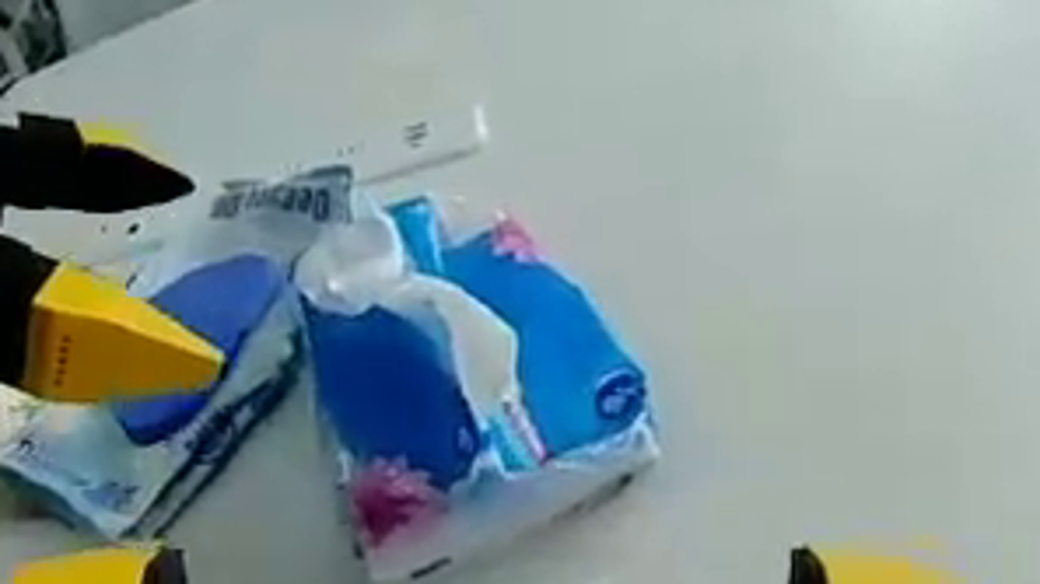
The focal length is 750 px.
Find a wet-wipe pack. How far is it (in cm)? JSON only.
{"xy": [481, 389], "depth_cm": 21.0}
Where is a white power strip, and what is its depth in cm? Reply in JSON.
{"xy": [425, 141], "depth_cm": 43.8}
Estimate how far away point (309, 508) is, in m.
0.26
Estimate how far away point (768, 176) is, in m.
0.33
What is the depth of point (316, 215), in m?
0.37
